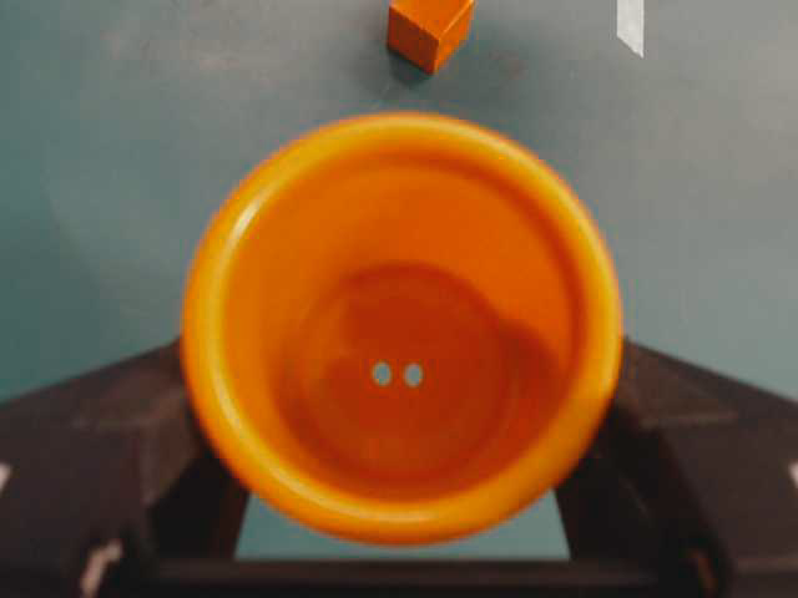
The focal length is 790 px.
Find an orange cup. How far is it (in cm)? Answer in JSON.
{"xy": [403, 308], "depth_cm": 15.6}
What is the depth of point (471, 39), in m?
0.338
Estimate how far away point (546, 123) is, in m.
0.327
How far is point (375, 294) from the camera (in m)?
0.156
